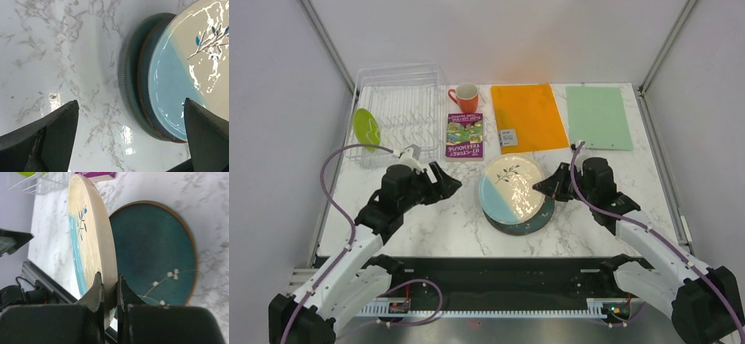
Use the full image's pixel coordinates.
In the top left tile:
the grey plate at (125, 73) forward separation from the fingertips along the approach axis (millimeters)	117
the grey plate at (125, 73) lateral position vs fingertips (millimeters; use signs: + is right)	-10
